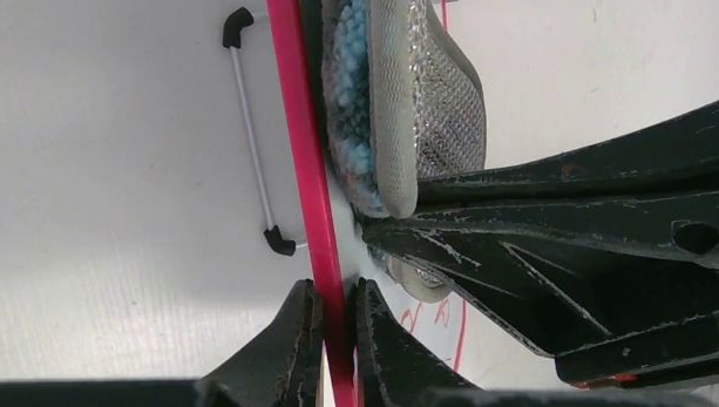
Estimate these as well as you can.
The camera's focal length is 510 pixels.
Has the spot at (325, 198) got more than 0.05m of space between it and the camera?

Yes.

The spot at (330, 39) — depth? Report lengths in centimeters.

10.8cm from the camera.

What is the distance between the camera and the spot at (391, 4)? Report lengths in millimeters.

Approximately 104mm.

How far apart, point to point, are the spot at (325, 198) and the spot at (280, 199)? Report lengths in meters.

Looks like 0.227m.

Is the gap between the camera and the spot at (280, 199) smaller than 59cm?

Yes.

